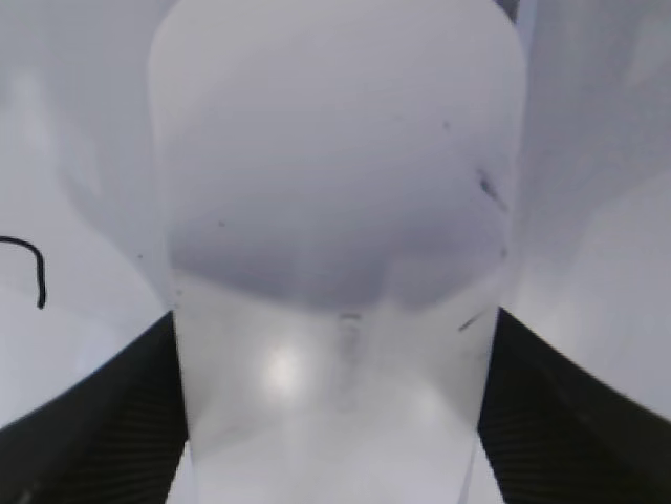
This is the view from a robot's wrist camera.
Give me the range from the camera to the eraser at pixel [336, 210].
8.4 centimeters

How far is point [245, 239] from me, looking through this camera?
8.7 centimeters

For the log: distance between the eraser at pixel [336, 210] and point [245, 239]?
1.6 centimeters

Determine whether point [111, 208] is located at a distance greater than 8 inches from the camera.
nope

